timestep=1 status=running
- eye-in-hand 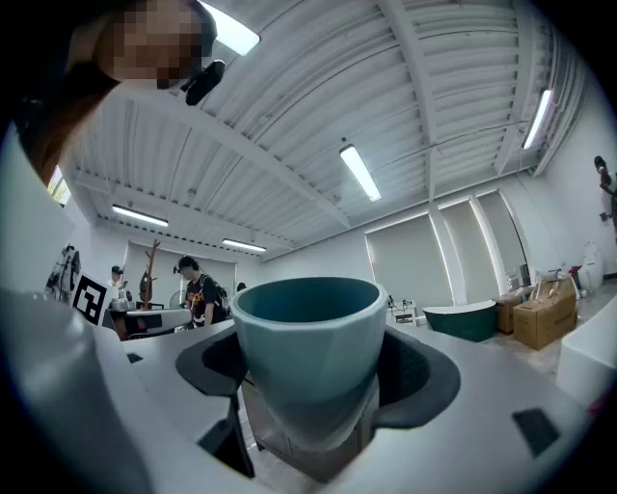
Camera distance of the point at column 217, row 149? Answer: 1.69 m
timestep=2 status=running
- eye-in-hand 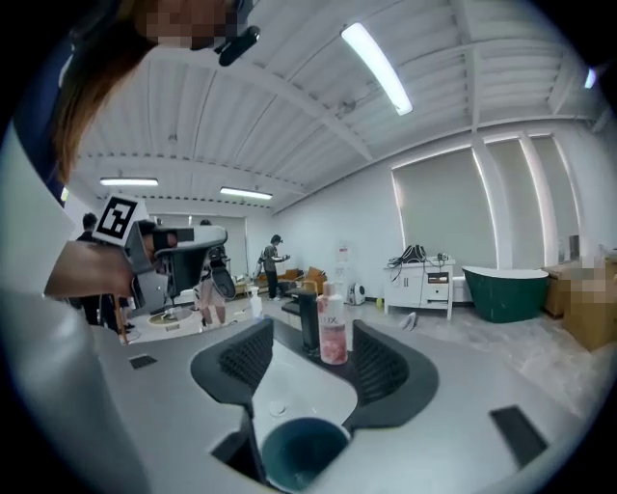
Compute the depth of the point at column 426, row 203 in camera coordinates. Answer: 2.35 m
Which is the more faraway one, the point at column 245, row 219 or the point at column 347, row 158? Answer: The point at column 245, row 219
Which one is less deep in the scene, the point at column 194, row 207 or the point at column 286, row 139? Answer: The point at column 286, row 139
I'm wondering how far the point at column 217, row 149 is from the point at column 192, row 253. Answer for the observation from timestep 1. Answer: 4.23 m
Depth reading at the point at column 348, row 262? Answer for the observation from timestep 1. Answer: 4.10 m
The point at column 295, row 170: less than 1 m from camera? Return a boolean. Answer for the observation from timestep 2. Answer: False
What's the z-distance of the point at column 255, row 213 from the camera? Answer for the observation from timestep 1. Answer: 3.39 m
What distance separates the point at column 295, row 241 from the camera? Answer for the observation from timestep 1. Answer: 5.27 m
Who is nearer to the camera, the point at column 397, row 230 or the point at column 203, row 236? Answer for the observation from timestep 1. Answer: The point at column 397, row 230
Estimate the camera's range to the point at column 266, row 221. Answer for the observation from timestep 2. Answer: 5.73 m
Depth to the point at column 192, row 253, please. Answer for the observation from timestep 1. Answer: 4.37 m
